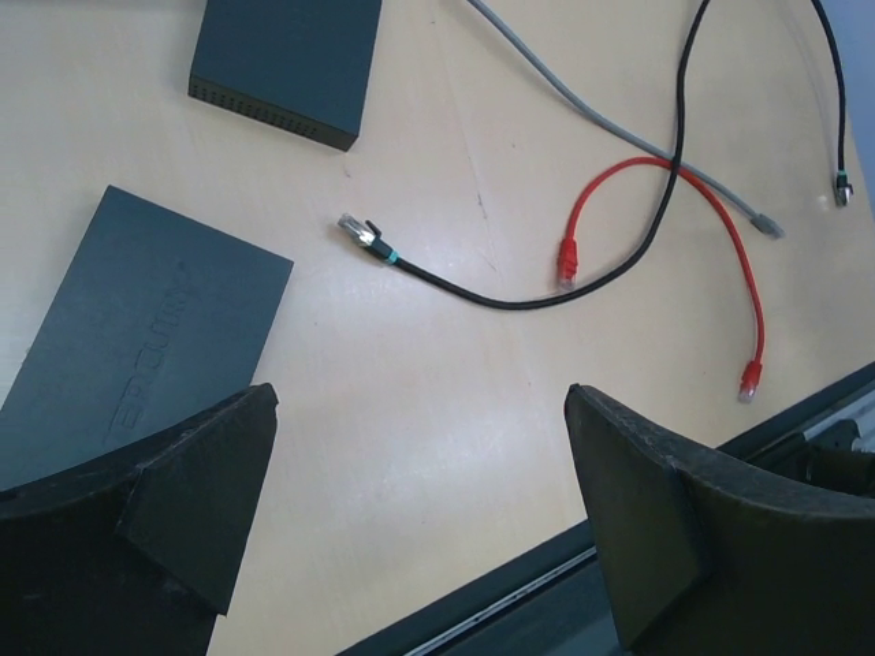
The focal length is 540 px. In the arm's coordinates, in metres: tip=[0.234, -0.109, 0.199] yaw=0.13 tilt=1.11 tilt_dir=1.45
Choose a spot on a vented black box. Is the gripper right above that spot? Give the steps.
Vented black box: at (280, 62)
Spot straight below the gripper: (289, 410)
Gap right in the picture ≈ -0.019 m
Gap up in the picture ≈ 0.201 m
Picture right, in the arm's axes = (cos(yaw), sin(yaw)) = (cos(0.13), sin(0.13)) = (0.992, 0.130)
Picture up, in the arm's axes = (-sin(yaw), cos(yaw)) = (-0.130, 0.992)
Move = gap right * picture right + gap up * picture up = -0.019 * (0.992, 0.130) + 0.201 * (-0.130, 0.992) = (-0.045, 0.197) m
New position = tip + move = (0.234, -0.109) + (-0.045, 0.197) = (0.189, 0.088) m
Distance to move = sqrt((-0.045)^2 + 0.197^2) = 0.202 m
Lined up (within 0.02 m)? 0.202 >= 0.02, so no
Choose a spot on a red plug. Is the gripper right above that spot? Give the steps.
Red plug: at (569, 246)
Spot straight below the gripper: (289, 410)
Gap right in the picture ≈ 0.209 m
Gap up in the picture ≈ 0.129 m
Picture right, in the arm's axes = (cos(yaw), sin(yaw)) = (cos(0.13), sin(0.13)) = (0.992, 0.130)
Picture up, in the arm's axes = (-sin(yaw), cos(yaw)) = (-0.130, 0.992)
Move = gap right * picture right + gap up * picture up = 0.209 * (0.992, 0.130) + 0.129 * (-0.130, 0.992) = (0.191, 0.155) m
New position = tip + move = (0.234, -0.109) + (0.191, 0.155) = (0.425, 0.046) m
Distance to move = sqrt(0.191^2 + 0.155^2) = 0.246 m
Lined up (within 0.02 m)? 0.246 >= 0.02, so no
